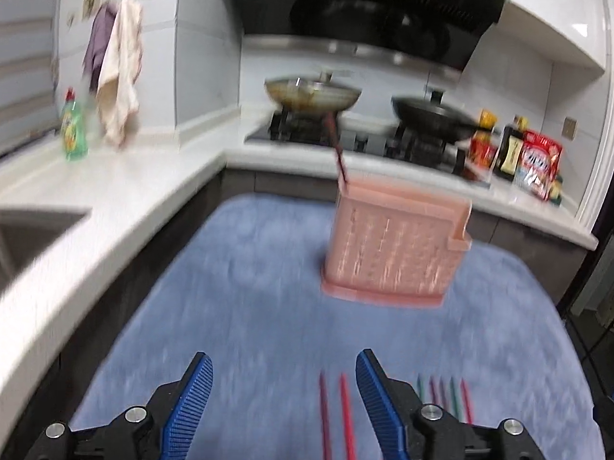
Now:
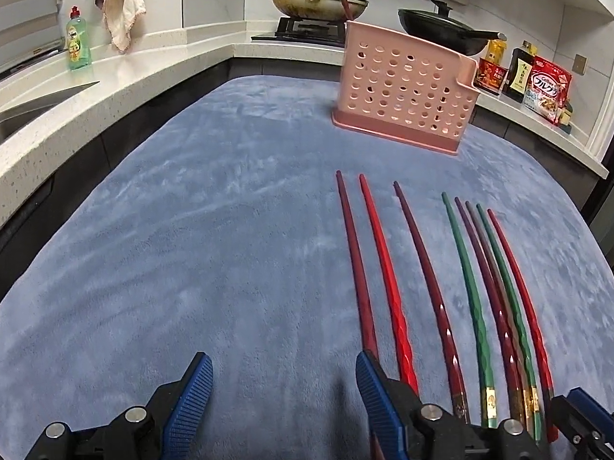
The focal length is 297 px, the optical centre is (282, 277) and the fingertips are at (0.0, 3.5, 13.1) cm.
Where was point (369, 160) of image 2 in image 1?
[352, 341]
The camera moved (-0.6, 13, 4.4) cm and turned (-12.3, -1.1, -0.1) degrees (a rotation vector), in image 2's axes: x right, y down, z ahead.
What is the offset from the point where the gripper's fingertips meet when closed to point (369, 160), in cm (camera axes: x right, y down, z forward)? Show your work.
In image 1: (352, 341)
Lens distortion: too large to triangulate
Depth by eye ≈ 29.0 cm
Right of the camera ≈ 9.3 cm
Down from the camera ≈ -12.5 cm
Offset = (right, down, depth) - fingertips = (9.3, -12.5, 29.0) - (0.0, 3.5, 13.1) = (9.3, -16.0, 15.9) cm
Would closing now pinch that exact spot? no
